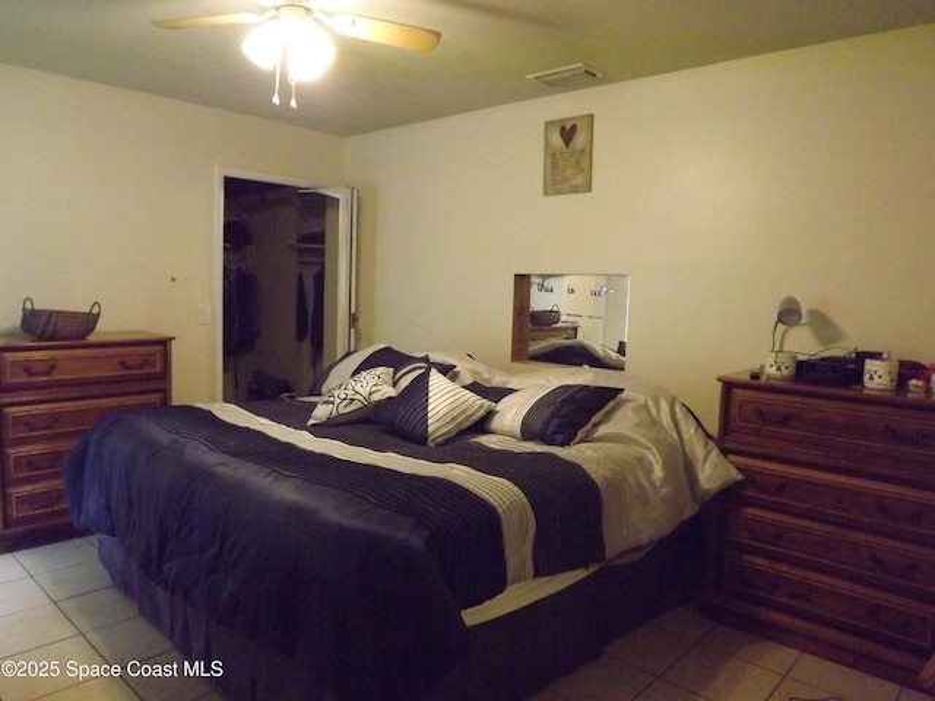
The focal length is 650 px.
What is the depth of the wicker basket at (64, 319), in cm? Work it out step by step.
Edge pixels: (20, 316), (99, 321)
Physical size ≈ 38.2 cm
Apparent size = sqrt((99 - 20)^2 + (321 - 316)^2) = 79 px
Distance = focal length * physical size / apparent size = 650 * 38.2 / 79 = 314.3 cm
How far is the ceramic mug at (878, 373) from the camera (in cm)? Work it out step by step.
Edge pixels: (862, 375), (898, 375)
Physical size ≈ 12.6 cm
Apparent size = 898 - 862 = 36 px
Distance = focal length * physical size / apparent size = 650 * 12.6 / 36 = 227.5 cm
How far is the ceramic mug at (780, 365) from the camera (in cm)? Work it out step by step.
Edge pixels: (764, 365), (796, 365)
Physical size ≈ 12.8 cm
Apparent size = 796 - 764 = 32 px
Distance = focal length * physical size / apparent size = 650 * 12.8 / 32 = 260.0 cm
